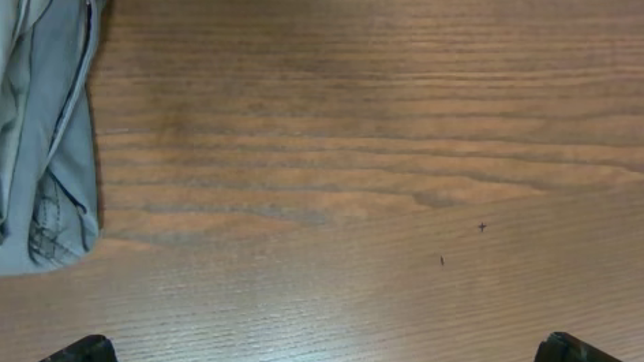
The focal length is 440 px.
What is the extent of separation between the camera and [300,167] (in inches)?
11.22

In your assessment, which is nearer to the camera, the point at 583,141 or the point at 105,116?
the point at 105,116

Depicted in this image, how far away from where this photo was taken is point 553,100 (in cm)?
32.8

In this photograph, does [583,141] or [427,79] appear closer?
[427,79]

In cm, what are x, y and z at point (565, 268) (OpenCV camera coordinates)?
(18.0, 6.5, 32.1)

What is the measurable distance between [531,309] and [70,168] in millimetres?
312

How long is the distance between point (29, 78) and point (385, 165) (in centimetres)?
20.3

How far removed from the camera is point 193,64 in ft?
0.904

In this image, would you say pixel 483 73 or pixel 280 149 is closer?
pixel 280 149

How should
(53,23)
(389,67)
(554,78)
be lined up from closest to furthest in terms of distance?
1. (53,23)
2. (389,67)
3. (554,78)

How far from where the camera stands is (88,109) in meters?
0.251

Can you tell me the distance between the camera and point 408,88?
11.99 inches

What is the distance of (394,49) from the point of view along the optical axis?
0.304 m

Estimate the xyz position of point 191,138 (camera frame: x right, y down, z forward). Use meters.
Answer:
(-0.079, -0.025, 0.272)

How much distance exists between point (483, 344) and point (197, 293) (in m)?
0.198

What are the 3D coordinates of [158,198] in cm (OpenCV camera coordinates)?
(-9.7, 1.1, 26.6)

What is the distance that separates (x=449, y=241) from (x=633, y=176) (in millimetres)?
165

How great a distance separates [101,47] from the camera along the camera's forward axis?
0.265 meters

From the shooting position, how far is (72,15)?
0.746 feet

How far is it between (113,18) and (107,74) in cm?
3.4

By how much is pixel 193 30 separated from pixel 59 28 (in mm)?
76

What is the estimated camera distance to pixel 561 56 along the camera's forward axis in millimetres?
333

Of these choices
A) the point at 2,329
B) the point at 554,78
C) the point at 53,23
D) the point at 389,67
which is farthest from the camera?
the point at 554,78
